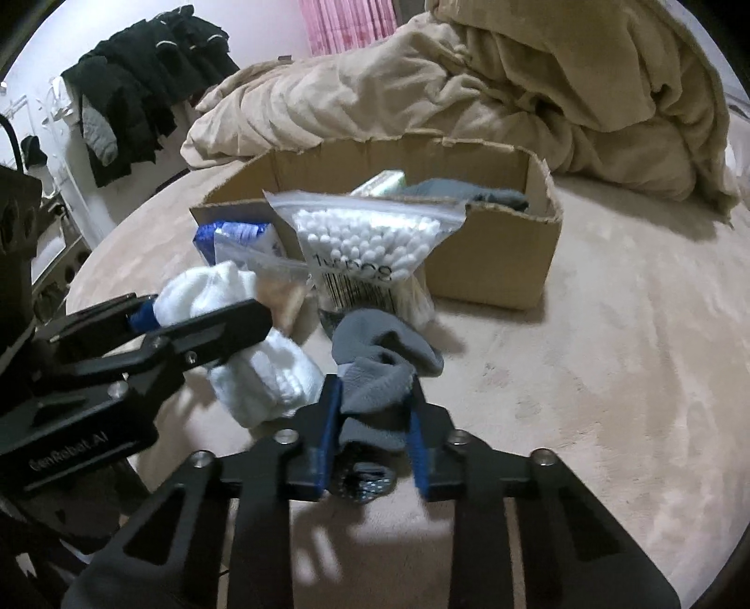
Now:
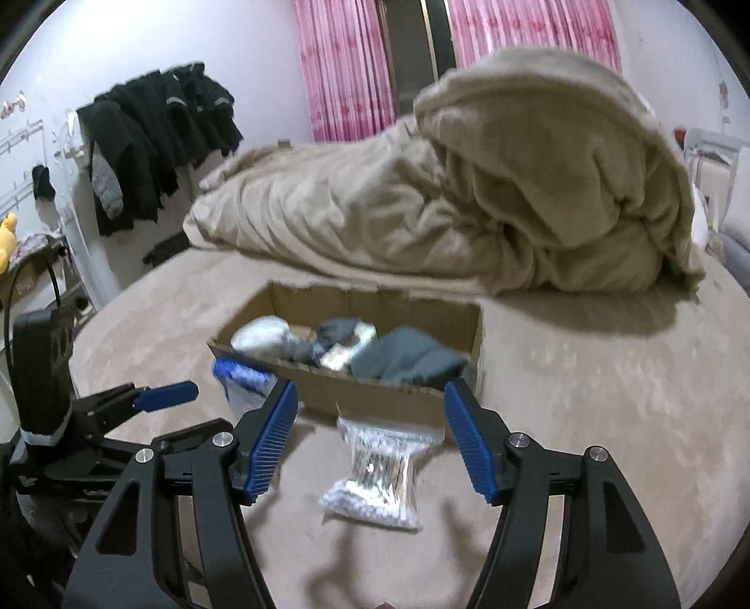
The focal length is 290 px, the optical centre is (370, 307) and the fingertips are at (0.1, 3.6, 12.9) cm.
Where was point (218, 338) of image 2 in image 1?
[204, 201]
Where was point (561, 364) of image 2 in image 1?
[620, 242]
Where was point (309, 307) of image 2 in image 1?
[319, 171]
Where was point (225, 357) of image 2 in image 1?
[210, 218]
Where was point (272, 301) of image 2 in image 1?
[274, 176]
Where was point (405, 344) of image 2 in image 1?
[444, 186]
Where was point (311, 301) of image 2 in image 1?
[321, 163]
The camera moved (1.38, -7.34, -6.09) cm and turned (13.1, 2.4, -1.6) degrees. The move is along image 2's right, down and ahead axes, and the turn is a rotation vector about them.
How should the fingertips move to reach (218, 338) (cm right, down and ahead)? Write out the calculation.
Match in image 1: (204, 201)
Lens distortion: too large to triangulate
Estimated depth ≈ 26.7 cm
Right of the camera ≈ -15.7 cm
Down from the camera ≈ 3.2 cm
From the fingertips = (right, down, depth) - fingertips = (-15.7, 3.2, 26.7) - (0.1, 3.6, 12.9) = (-15.8, -0.4, 13.8) cm
Between the fingers? no
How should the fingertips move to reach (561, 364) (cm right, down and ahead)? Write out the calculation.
Match in image 1: (620, 242)
Lens distortion: too large to triangulate
Estimated depth ≈ 26.5 cm
Right of the camera ≈ 21.1 cm
Down from the camera ≈ 6.3 cm
From the fingertips = (right, down, depth) - fingertips = (21.1, 6.3, 26.5) - (0.1, 3.6, 12.9) = (21.0, 2.7, 13.6) cm
Between the fingers? no
